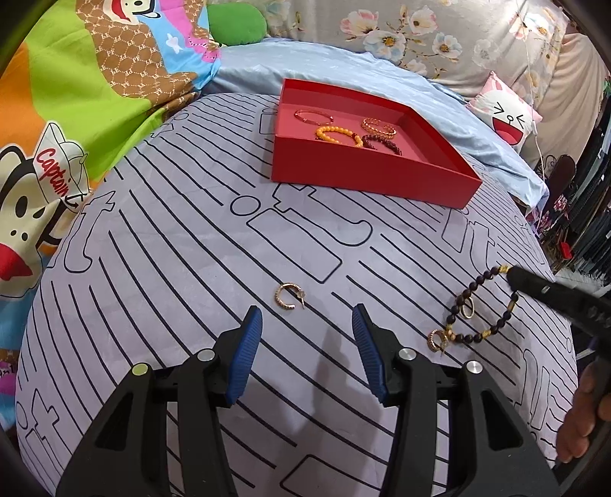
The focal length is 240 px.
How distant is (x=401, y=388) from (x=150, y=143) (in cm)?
33.7

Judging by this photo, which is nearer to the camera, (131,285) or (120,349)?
(120,349)

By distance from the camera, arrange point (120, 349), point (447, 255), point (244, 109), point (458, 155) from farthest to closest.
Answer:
point (244, 109)
point (458, 155)
point (447, 255)
point (120, 349)

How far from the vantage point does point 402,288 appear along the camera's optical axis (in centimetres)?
16.9

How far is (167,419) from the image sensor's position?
8.8 centimetres

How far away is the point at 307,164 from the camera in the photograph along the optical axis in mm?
199

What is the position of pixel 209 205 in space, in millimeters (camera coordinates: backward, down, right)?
(-185, -36, -82)

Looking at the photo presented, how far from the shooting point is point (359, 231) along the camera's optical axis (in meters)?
0.195

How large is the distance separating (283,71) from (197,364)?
0.547 m

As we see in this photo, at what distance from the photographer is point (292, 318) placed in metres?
0.142

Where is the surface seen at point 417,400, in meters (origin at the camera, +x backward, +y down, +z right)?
(-0.053, 0.045, 0.033)

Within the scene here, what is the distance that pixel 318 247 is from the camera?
0.178 metres

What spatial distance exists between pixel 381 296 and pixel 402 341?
0.037 meters

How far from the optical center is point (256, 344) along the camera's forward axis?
10.7cm

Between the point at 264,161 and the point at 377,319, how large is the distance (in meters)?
0.187

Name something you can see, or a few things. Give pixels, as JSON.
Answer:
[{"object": "dark bead bracelet", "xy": [467, 301]}]

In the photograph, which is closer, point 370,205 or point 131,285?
point 131,285

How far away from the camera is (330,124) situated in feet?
1.050
